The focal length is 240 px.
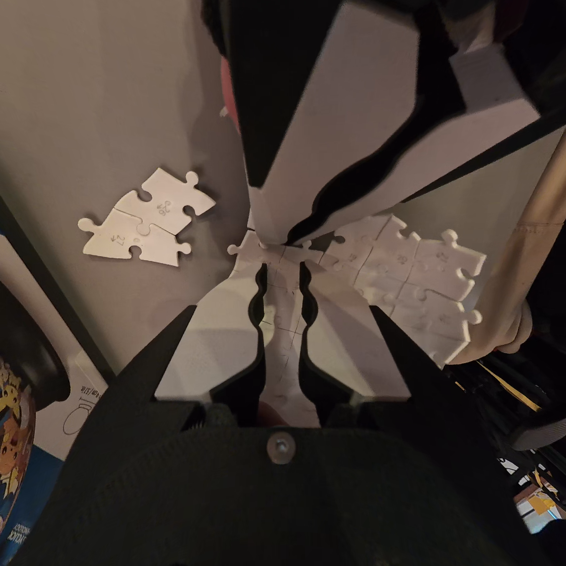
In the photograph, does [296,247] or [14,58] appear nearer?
[14,58]

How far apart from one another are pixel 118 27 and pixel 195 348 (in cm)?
11.3

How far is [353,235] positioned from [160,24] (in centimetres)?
11.4

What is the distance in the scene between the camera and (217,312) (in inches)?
3.55

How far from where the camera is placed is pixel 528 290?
0.892ft

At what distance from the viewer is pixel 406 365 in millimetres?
70

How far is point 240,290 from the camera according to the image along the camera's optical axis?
0.333 ft

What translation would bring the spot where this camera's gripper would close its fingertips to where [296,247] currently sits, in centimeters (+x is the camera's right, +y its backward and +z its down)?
(0.8, -0.1, -1.1)

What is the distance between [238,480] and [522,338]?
0.445m

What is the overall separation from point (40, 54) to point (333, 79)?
10.7cm

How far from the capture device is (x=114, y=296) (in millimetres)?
128

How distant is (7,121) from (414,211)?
204mm

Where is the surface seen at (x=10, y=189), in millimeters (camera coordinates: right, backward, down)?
(-108, -94, -37)

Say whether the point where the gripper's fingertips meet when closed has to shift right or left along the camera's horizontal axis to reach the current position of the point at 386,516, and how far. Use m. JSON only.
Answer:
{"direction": "right", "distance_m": 0.017}

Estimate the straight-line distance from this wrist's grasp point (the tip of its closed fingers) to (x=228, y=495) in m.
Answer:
0.112

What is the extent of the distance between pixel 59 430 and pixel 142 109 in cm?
14.4

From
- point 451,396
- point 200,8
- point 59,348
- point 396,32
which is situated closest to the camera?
point 396,32

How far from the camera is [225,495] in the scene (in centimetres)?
4.3

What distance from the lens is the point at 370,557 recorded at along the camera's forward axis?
0.120ft

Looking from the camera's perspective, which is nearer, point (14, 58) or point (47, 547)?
point (47, 547)

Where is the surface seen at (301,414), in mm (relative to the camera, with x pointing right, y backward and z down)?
(13, -171, 94)

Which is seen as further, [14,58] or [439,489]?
[14,58]

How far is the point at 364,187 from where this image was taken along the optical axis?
0.079 metres

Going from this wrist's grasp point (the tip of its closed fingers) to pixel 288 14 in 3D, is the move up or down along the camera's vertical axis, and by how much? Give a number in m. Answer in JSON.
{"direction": "up", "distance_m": 0.024}

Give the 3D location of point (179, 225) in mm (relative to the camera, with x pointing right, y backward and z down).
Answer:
(-51, -118, -29)

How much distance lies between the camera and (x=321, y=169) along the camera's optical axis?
61 millimetres

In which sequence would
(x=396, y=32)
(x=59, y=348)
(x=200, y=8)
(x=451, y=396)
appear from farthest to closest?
(x=59, y=348)
(x=200, y=8)
(x=451, y=396)
(x=396, y=32)
